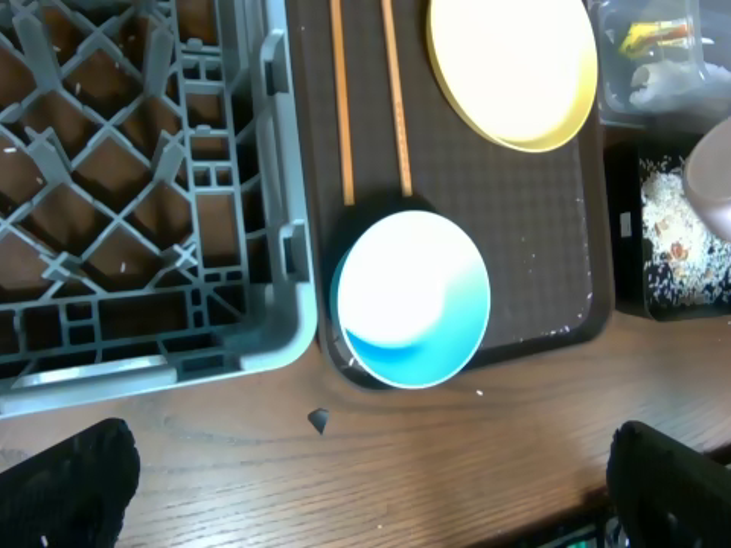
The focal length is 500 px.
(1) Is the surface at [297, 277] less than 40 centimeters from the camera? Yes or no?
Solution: Yes
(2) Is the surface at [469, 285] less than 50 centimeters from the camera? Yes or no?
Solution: Yes
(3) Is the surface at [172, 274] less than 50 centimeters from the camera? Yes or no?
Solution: Yes
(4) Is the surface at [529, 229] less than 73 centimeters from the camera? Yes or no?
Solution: Yes
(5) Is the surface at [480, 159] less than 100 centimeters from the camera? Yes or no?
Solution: Yes
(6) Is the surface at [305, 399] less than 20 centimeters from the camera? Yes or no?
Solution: No
